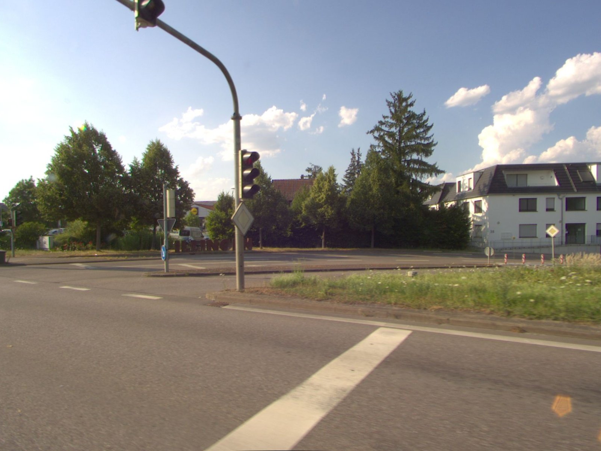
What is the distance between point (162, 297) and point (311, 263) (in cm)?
1568

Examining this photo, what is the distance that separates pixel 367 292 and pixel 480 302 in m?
2.06

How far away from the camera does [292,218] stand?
117 ft

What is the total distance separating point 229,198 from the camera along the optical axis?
143ft

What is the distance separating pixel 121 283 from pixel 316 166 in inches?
2391

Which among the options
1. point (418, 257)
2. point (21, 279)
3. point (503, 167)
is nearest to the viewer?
point (21, 279)

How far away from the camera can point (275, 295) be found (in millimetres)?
8200

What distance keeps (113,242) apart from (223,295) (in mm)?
34169

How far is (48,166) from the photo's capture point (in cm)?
2856

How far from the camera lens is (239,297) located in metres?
8.26

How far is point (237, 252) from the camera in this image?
31.7 m

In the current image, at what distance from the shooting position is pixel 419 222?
39.8 meters

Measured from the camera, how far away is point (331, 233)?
40692 mm

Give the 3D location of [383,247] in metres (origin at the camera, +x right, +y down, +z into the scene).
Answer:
(9.14, 2.29, 41.19)

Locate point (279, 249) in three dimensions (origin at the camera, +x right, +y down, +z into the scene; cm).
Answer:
(-214, 230, 3641)

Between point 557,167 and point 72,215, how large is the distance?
52069 millimetres

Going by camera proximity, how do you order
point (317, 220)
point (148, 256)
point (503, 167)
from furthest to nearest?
point (503, 167) → point (317, 220) → point (148, 256)

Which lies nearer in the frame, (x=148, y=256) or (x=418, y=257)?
(x=148, y=256)

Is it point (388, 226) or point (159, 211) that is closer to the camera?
point (159, 211)

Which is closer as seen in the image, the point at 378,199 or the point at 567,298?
the point at 567,298

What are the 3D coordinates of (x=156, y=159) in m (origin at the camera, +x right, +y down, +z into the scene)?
(-12.16, -5.32, 30.67)

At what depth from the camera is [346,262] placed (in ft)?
85.7

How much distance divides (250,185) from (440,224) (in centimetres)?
3708
